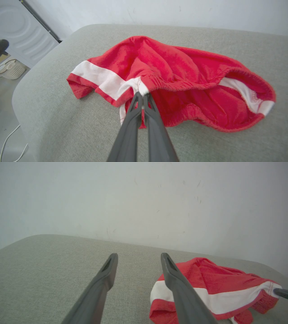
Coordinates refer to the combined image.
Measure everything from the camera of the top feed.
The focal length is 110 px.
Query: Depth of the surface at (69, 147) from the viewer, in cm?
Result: 18.3 cm.
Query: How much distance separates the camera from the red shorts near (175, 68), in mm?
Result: 166 mm.
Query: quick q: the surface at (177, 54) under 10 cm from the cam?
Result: No.
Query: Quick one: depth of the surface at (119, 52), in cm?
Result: 20.4 cm.
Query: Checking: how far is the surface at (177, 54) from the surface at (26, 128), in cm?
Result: 37.0 cm.
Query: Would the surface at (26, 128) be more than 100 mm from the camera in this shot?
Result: Yes.
